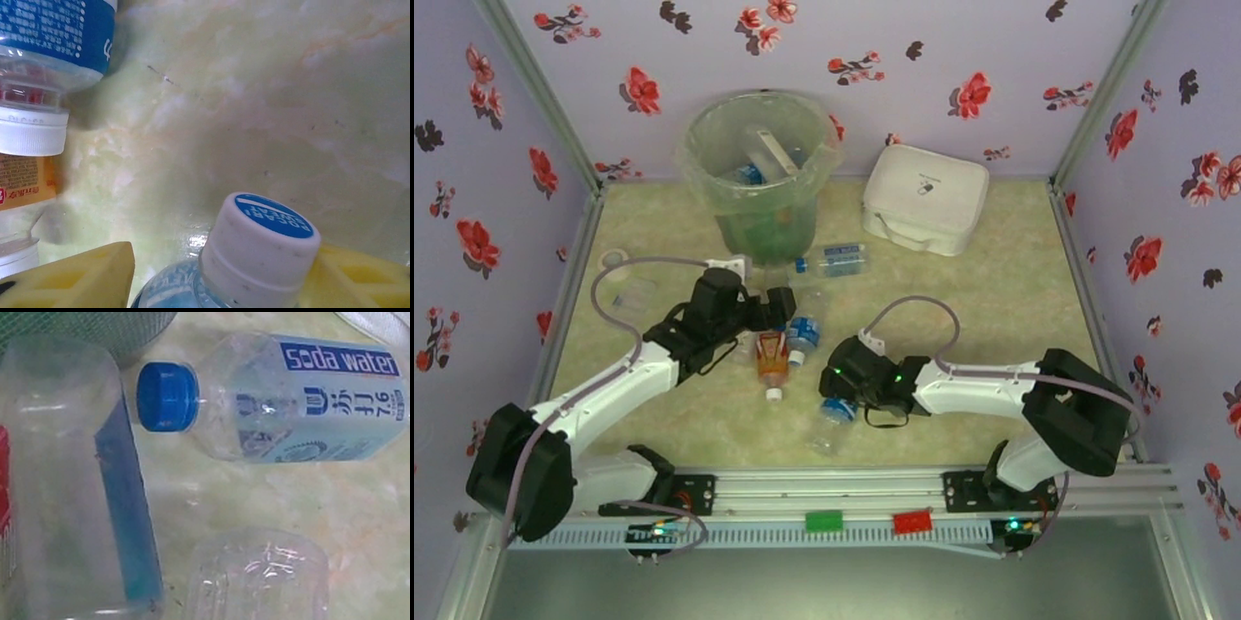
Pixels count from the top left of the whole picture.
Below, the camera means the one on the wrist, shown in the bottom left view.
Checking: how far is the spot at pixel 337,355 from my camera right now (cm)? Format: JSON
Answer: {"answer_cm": 29.3}
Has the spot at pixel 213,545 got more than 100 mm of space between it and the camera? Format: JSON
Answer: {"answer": true}
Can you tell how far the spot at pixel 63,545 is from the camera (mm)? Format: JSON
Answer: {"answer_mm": 194}
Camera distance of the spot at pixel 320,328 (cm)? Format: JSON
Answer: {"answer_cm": 39.3}
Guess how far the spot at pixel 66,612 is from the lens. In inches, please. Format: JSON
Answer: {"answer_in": 7.1}
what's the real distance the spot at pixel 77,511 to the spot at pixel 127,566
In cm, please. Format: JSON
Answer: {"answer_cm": 2.8}
